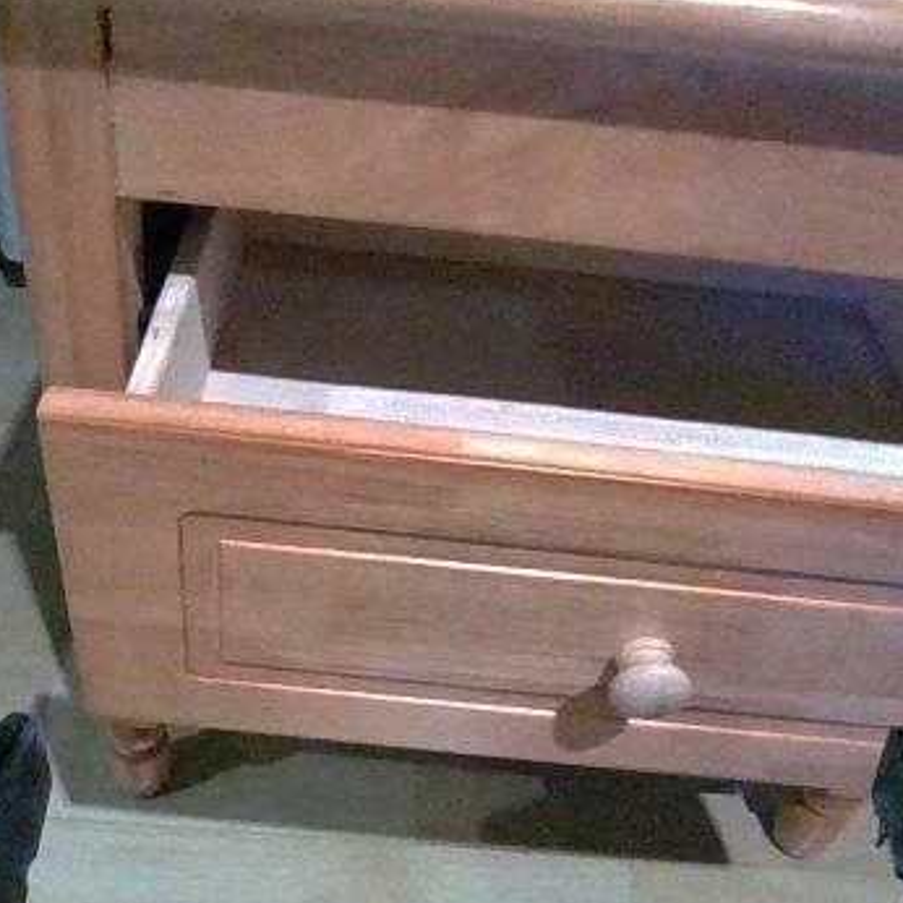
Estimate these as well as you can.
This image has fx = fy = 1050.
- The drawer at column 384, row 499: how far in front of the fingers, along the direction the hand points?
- The drawer at column 384, row 499: 0.191m.
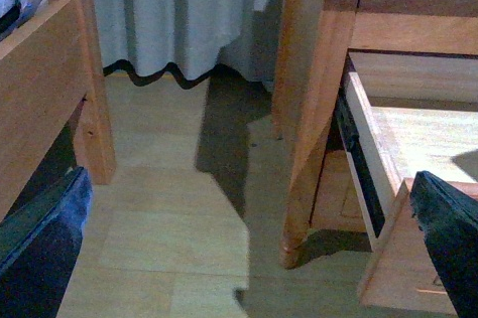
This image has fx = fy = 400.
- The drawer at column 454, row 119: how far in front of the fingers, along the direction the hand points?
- The drawer at column 454, row 119: 0.289m.
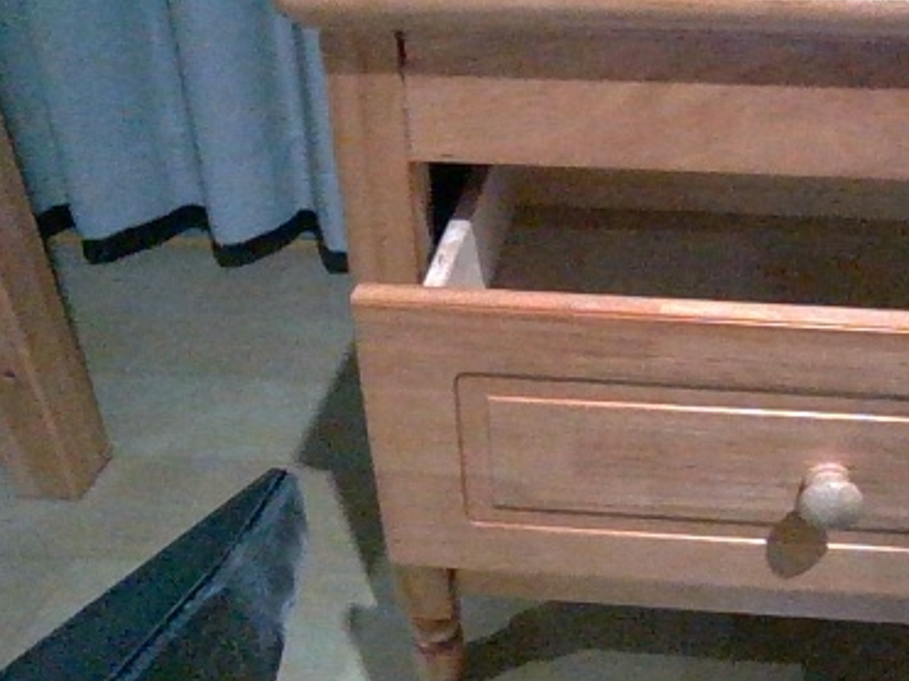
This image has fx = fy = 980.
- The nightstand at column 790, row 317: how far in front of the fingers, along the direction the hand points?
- The nightstand at column 790, row 317: 0.235m.
